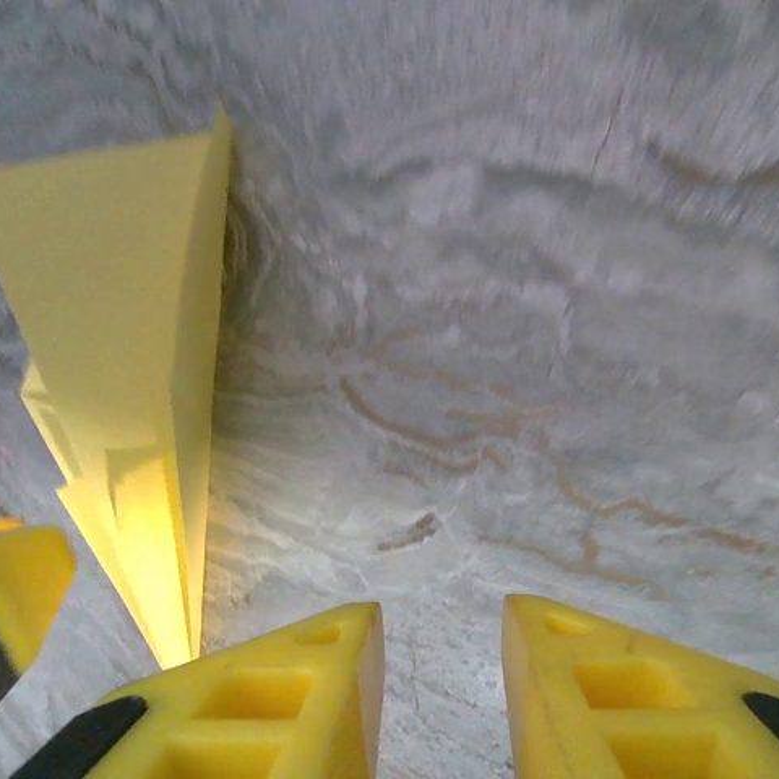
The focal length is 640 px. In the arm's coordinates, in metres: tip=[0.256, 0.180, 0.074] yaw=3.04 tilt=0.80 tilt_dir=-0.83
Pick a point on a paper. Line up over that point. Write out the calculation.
Paper: pixel (151, 263)
Where the gripper would land: (609, 557)
Error right in the picture ≈ -0.132 m
Error up in the picture ≈ 0.084 m
Picture right, in the arm's axes = (cos(yaw), sin(yaw)) = (cos(3.04), sin(3.04)) = (-0.995, 0.101)
Picture up, in the arm's axes = (-sin(yaw), cos(yaw)) = (-0.101, -0.995)
Move = error right × picture right + error up × picture up = -0.132 × (-0.995, 0.101) + 0.084 × (-0.101, -0.995) = (0.123, -0.097) m
Target = tip + move = (0.256, 0.180) + (0.123, -0.097) = (0.379, 0.083) m
Length of the move = √(0.123² + (-0.097)²) = 0.157 m
Lined up before the move (within 0.02 m)? 0.157 ≥ 0.02, so no
